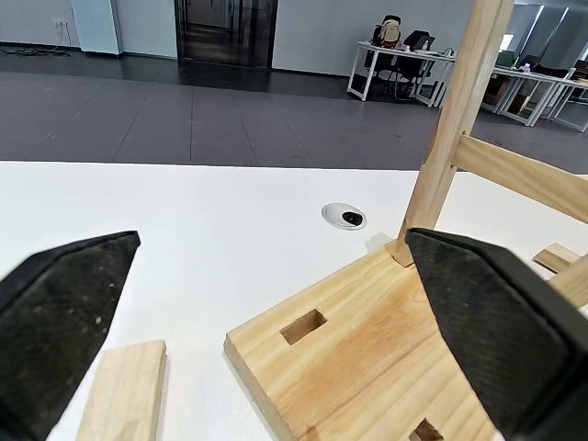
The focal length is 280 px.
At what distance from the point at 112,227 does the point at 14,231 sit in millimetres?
89

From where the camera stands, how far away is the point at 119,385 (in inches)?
6.32

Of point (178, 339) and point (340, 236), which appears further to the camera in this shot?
point (340, 236)

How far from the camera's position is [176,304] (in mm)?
237

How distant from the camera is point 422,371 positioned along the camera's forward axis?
19.2 centimetres

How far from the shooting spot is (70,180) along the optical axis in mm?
366

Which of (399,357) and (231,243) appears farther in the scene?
(231,243)

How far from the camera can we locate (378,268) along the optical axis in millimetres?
272

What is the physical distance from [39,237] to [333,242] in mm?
311

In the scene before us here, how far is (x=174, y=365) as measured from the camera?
195 millimetres

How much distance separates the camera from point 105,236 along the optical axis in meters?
0.08

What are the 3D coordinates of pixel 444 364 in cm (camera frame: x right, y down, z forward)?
(11.1, 9.6, 19.9)

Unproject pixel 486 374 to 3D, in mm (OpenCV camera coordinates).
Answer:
(44, 32, 62)

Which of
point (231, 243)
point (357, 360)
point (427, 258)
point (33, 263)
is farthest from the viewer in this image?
point (231, 243)

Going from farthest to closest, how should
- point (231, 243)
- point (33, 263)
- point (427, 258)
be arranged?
point (231, 243) → point (427, 258) → point (33, 263)

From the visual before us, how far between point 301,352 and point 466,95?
225 mm

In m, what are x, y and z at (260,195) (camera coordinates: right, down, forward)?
(-0.042, -0.051, 0.405)

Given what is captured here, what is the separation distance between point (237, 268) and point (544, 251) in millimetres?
411

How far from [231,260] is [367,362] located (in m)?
0.16

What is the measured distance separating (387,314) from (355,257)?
102mm

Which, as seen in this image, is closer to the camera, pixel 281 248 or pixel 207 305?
pixel 207 305

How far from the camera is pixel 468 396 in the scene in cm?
18.4

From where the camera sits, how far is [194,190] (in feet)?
1.27
